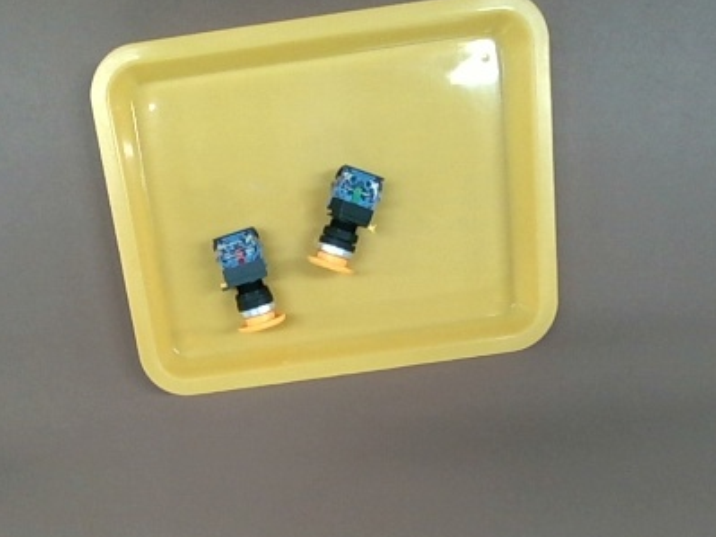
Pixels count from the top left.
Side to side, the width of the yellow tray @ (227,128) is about 332 mm.
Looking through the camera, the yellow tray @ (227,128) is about 533 mm away.
